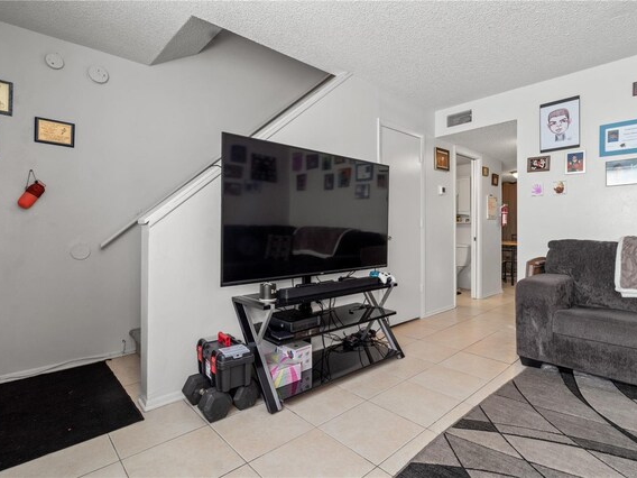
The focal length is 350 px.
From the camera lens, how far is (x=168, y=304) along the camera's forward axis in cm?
206

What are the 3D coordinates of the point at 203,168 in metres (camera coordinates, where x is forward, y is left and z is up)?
(3.18, 1.03, 0.63)

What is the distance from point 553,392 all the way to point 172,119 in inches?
135

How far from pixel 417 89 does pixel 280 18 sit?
1.68m

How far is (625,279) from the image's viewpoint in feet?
7.89

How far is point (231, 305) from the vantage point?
2.35 metres

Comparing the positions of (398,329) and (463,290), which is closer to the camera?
(398,329)

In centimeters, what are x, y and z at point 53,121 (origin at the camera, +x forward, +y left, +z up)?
(248, 185, 82)

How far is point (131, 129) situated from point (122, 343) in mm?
1693

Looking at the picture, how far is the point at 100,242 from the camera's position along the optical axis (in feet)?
8.84

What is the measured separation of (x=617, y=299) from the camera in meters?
2.49

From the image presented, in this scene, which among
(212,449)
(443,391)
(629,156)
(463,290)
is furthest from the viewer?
(463,290)

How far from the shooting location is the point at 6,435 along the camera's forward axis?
173cm

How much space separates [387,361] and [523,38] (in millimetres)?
2592

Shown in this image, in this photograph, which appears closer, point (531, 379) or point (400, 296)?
point (531, 379)

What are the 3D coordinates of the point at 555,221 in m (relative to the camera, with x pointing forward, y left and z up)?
(3.25, -2.23, 0.16)

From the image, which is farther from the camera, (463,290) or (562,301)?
(463,290)

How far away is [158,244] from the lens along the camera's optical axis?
2021 mm

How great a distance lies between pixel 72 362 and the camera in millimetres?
2563

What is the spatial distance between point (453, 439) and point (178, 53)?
3275 millimetres

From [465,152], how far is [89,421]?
465cm

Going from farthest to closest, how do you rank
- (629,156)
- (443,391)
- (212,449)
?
(629,156) > (443,391) > (212,449)

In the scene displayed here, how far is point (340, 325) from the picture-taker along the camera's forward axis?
2246 mm
